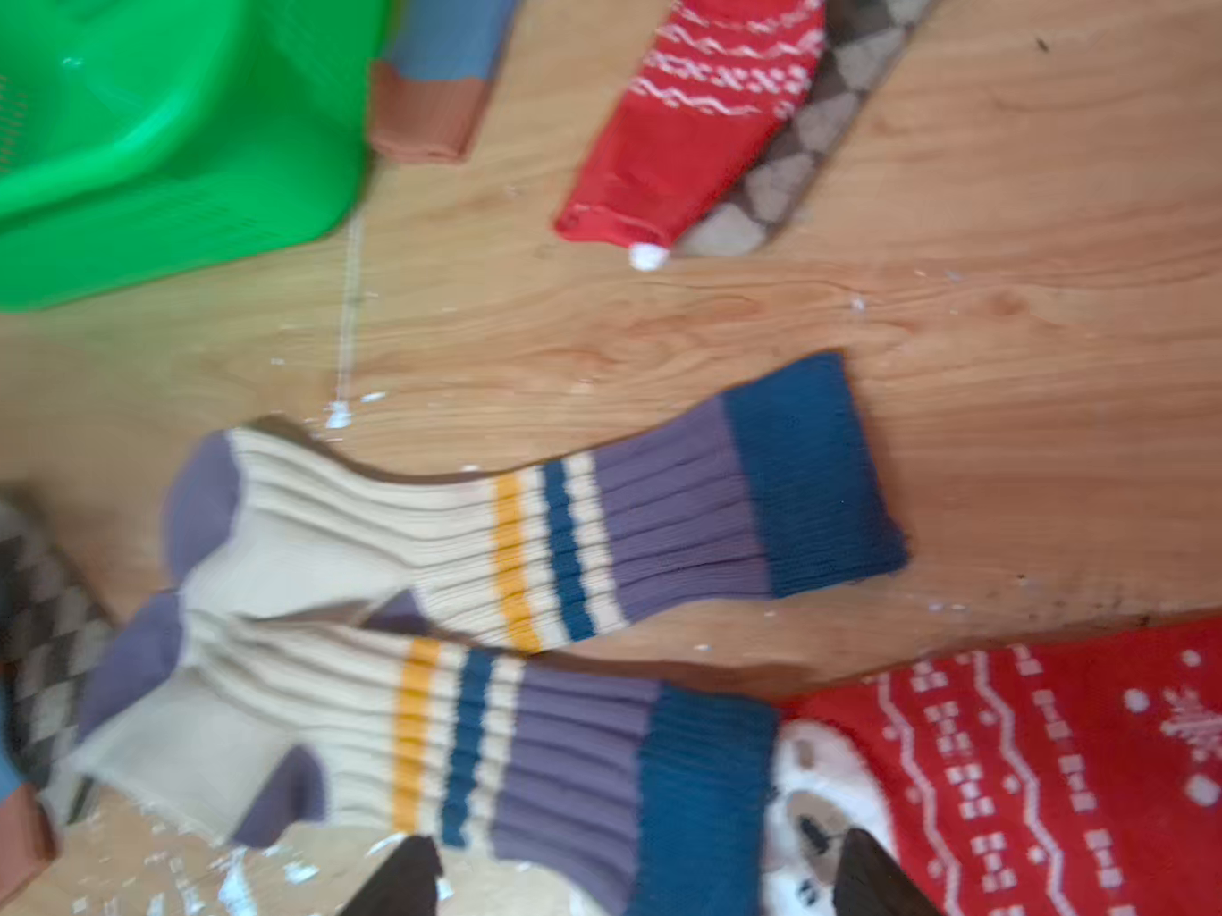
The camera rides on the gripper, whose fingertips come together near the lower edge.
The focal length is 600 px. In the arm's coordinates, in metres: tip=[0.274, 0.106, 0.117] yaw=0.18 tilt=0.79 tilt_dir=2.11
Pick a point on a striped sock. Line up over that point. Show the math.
Striped sock: at (731, 504)
Where the gripper would land: (748, 786)
Gap right in the picture: about -0.003 m
Gap up in the picture: about 0.085 m
Picture right, in the arm's axes = (cos(yaw), sin(yaw)) = (cos(0.18), sin(0.18)) = (0.984, 0.179)
Picture up, in the arm's axes = (-sin(yaw), cos(yaw)) = (-0.179, 0.984)
Move = gap right * picture right + gap up * picture up = -0.003 * (0.984, 0.179) + 0.085 * (-0.179, 0.984) = (-0.018, 0.083) m
New position = tip + move = (0.274, 0.106) + (-0.018, 0.083) = (0.256, 0.189) m
Distance to move = sqrt((-0.018)^2 + 0.083^2) = 0.085 m
Lined up before moving (within 0.02 m)? 0.085 >= 0.02, so no
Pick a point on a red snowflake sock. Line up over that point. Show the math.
Red snowflake sock: at (1220, 802)
Where the gripper would land: (748, 786)
Gap right in the picture: about 0.118 m
Gap up in the picture: about 0.001 m
Picture right, in the arm's axes = (cos(yaw), sin(yaw)) = (cos(0.18), sin(0.18)) = (0.984, 0.179)
Picture up, in the arm's axes = (-sin(yaw), cos(yaw)) = (-0.179, 0.984)
Move = gap right * picture right + gap up * picture up = 0.118 * (0.984, 0.179) + 0.001 * (-0.179, 0.984) = (0.116, 0.022) m
New position = tip + move = (0.274, 0.106) + (0.116, 0.022) = (0.390, 0.128) m
Distance to move = sqrt(0.116^2 + 0.022^2) = 0.118 m
Lined up before moving (within 0.02 m)? 0.118 >= 0.02, so no
